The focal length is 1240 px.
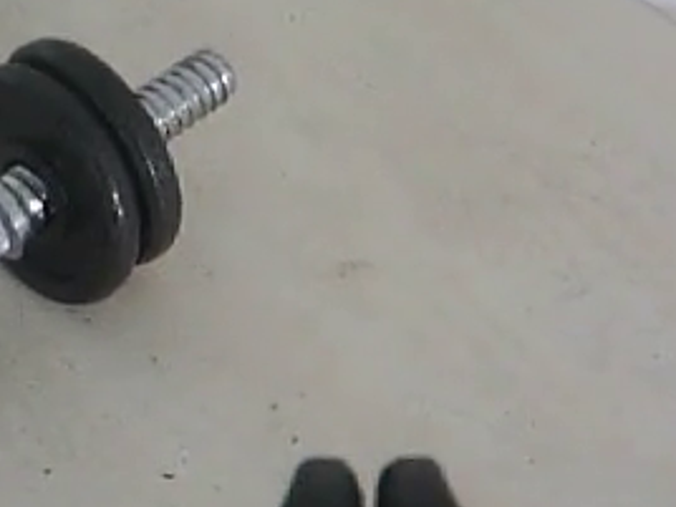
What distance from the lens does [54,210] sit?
1.421ft

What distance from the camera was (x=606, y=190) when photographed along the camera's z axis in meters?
0.571

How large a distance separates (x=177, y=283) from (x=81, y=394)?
2.42 inches

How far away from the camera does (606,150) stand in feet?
1.924

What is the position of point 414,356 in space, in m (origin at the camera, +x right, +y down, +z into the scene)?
(0.031, 0.042, 0.500)

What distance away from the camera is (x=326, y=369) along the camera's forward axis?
490 millimetres

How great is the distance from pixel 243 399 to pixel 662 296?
0.627 feet

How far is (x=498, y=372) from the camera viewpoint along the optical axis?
502mm

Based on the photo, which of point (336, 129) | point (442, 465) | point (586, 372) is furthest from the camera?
point (336, 129)

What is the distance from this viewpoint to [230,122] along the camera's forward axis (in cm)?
56.0

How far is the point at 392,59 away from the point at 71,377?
0.750 feet

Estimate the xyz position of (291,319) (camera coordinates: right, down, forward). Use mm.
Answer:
(-19, 26, 502)

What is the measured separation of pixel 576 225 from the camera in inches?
21.87

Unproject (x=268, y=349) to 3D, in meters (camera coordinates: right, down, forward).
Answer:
(-0.027, 0.038, 0.492)

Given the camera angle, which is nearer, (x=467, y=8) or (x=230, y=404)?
(x=230, y=404)

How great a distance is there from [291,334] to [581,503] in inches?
5.11

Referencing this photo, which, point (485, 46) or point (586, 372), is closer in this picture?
point (586, 372)

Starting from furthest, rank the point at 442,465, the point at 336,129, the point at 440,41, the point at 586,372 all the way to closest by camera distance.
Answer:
the point at 440,41
the point at 336,129
the point at 586,372
the point at 442,465

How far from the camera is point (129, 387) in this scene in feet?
1.551

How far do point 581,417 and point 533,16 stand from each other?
0.771 ft

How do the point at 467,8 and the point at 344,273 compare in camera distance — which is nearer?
the point at 344,273

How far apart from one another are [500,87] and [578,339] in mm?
145

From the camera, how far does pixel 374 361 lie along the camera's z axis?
49.6cm
